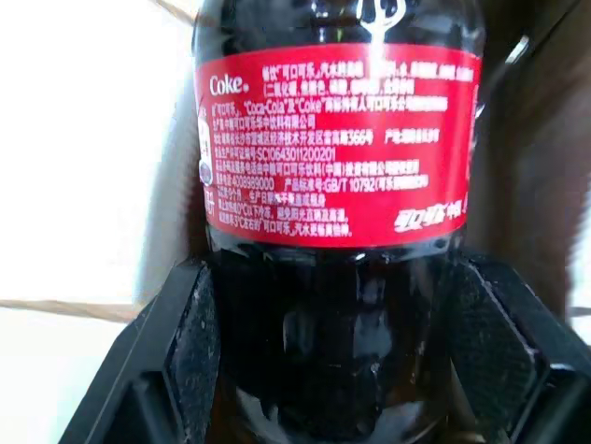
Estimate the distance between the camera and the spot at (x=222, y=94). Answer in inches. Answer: 2.6 inches
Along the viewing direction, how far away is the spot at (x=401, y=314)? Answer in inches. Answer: 2.8 inches
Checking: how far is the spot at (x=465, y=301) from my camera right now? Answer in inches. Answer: 3.0 inches
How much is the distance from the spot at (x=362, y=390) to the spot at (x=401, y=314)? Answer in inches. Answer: 0.7 inches
